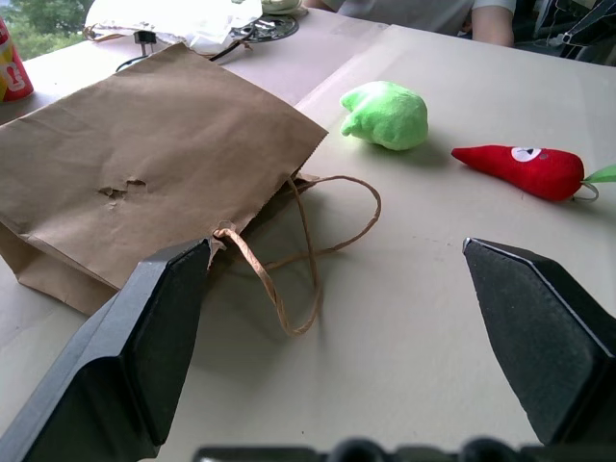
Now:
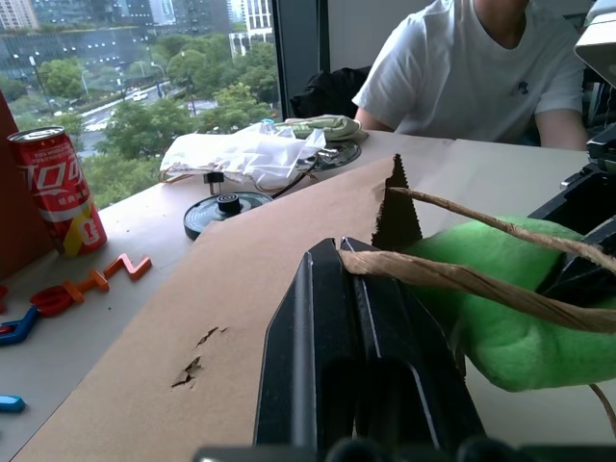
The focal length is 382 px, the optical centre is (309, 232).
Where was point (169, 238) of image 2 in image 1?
hidden
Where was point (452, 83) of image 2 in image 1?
out of view
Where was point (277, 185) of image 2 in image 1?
[211, 51]
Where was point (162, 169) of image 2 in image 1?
[87, 26]
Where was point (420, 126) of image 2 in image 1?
[362, 10]
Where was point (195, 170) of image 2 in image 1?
[125, 30]
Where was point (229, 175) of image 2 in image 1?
[161, 37]
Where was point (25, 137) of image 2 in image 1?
out of view
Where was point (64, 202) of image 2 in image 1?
out of view
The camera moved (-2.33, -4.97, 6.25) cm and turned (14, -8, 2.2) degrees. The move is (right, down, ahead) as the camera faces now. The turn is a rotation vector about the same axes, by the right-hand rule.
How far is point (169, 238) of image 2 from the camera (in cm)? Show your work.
In image 1: hidden, so can't triangulate
Depth ≈ 46.1 cm
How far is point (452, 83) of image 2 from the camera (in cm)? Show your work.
In image 1: out of view, so can't triangulate
Depth ≈ 85.5 cm
